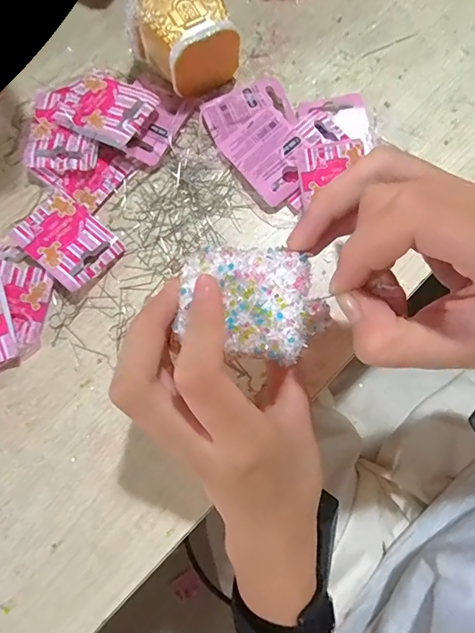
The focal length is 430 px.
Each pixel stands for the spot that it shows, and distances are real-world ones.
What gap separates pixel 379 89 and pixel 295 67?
6.3cm

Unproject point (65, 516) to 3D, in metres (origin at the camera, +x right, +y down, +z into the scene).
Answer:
(-0.097, 0.113, 0.244)

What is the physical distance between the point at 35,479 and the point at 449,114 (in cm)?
35.9

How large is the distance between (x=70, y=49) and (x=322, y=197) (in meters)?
0.259

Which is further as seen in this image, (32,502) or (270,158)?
(270,158)

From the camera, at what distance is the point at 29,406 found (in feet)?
0.854

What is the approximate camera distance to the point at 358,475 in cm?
38.5

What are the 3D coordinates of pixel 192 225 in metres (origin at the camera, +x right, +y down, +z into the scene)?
(-0.030, -0.060, 0.286)

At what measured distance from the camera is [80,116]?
282 millimetres

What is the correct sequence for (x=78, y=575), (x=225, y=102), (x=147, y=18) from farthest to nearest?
(x=225, y=102)
(x=147, y=18)
(x=78, y=575)

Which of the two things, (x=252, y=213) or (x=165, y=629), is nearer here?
(x=252, y=213)

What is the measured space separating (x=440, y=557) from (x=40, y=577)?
24.7 cm

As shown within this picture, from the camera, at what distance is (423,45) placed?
0.317m

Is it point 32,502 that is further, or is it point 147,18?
point 147,18

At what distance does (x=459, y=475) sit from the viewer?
0.360 metres

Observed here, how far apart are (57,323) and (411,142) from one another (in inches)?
10.50

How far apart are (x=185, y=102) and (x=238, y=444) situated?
0.794 ft

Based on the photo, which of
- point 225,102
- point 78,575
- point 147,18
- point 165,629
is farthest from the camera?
point 165,629

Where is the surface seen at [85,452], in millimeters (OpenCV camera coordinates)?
(-89, 79, 252)

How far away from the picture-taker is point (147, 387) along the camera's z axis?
0.168 metres

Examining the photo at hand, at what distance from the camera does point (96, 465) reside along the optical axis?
25.1cm

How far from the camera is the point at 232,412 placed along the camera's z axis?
169mm

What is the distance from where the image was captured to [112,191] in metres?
0.289
